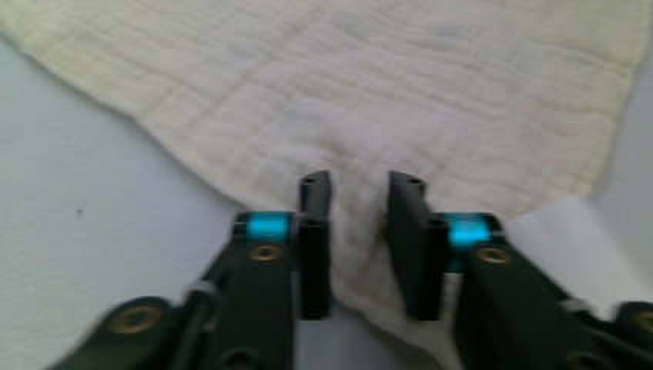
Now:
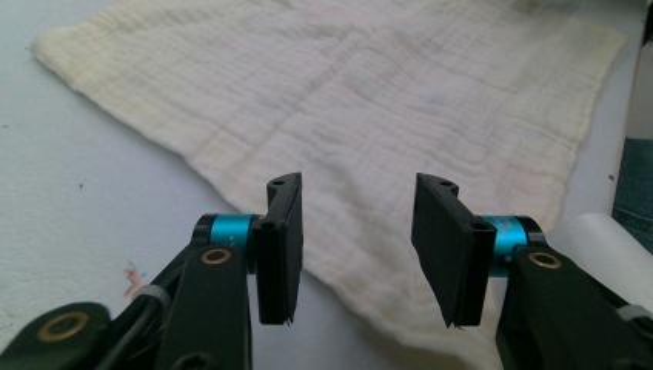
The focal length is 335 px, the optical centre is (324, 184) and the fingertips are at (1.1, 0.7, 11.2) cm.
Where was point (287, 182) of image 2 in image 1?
[317, 180]
